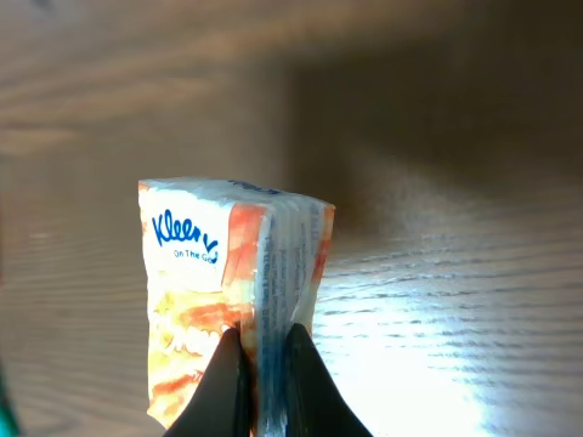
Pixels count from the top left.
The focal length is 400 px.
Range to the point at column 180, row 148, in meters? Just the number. 0.192
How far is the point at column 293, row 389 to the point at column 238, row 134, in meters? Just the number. 0.132
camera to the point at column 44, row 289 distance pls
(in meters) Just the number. 0.247
